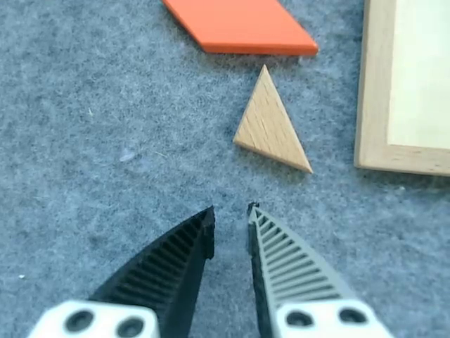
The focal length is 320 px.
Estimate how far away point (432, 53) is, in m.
0.128
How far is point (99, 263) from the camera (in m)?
0.143
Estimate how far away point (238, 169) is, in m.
0.138
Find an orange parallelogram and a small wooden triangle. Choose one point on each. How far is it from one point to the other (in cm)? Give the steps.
Orange parallelogram: at (239, 24), depth: about 13.3 cm
Small wooden triangle: at (271, 126), depth: about 12.9 cm
Gap across the image: about 4.5 cm
Depth gap = 13.3 - 12.9 = 0.4 cm
Straight-line distance = sqrt(gap across the image^2 + depth gap^2) = sqrt(4.5^2 + 0.4^2) = 4.5 cm
